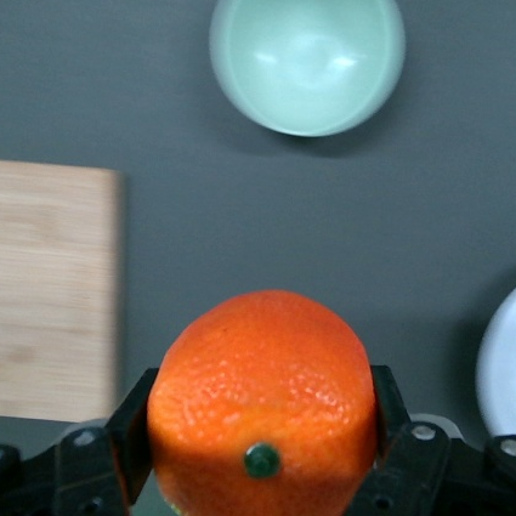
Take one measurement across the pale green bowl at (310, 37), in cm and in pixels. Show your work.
Physical size: about 14.6 cm
Edge pixels: (210, 42), (404, 42)
Size in pixels = 404 - 210 = 194 px
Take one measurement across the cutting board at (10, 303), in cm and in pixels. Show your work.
Physical size: about 23.8 cm
Edge pixels: (7, 416), (15, 162)
Size in pixels = sqrt((15 - 7)^2 + (416 - 162)^2) = 254 px
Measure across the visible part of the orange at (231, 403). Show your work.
Physical size: about 6.4 cm
Edge pixels: (148, 403), (374, 403)
Size in pixels = 374 - 148 = 226 px
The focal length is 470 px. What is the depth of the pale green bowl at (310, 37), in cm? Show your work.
Distance from the camera = focal length * physical size / size in pixels = 470 * 14.6 / 194 = 35.4 cm
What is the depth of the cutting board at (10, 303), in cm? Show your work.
Distance from the camera = focal length * physical size / size in pixels = 470 * 23.8 / 254 = 44.0 cm
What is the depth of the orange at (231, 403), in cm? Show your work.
Distance from the camera = focal length * physical size / size in pixels = 470 * 6.4 / 226 = 13.3 cm
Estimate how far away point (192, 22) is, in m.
0.402
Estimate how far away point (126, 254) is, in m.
0.429
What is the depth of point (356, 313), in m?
0.433
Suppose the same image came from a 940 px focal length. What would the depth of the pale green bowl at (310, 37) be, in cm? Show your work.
Distance from the camera = focal length * physical size / size in pixels = 940 * 14.6 / 194 = 70.7 cm
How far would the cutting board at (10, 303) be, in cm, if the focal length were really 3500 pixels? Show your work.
Distance from the camera = focal length * physical size / size in pixels = 3500 * 23.8 / 254 = 328.0 cm
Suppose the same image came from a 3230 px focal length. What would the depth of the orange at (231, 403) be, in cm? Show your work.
Distance from the camera = focal length * physical size / size in pixels = 3230 * 6.4 / 226 = 91.5 cm
